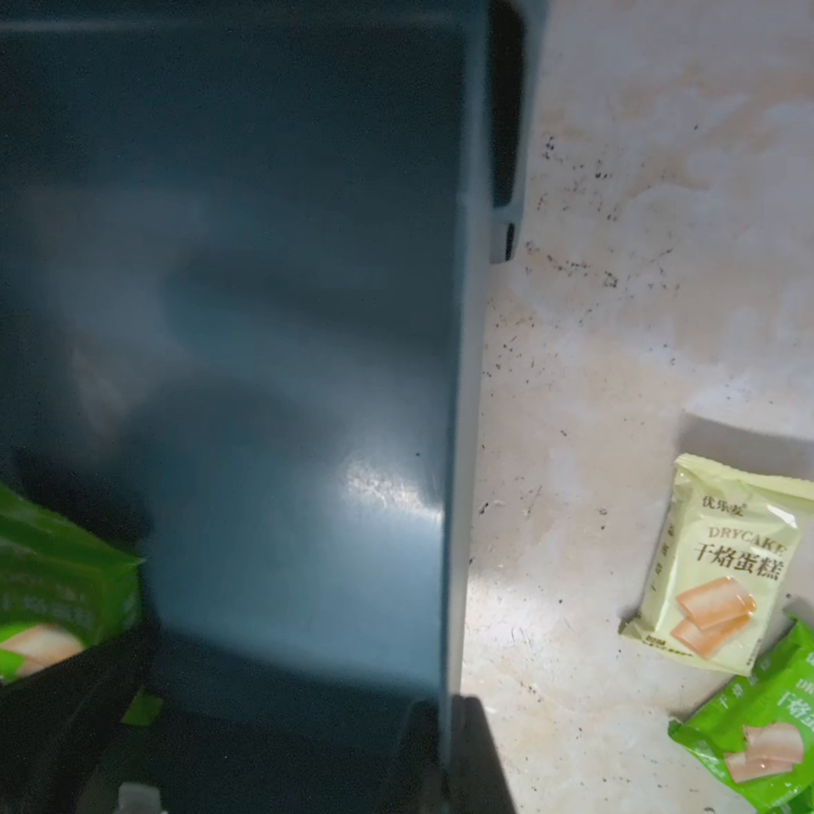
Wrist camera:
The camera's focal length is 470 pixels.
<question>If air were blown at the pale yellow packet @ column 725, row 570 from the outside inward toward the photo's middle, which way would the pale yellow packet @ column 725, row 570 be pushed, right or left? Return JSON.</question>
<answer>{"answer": "left"}</answer>
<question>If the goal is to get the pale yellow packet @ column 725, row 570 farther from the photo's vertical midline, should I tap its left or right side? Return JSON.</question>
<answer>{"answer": "left"}</answer>
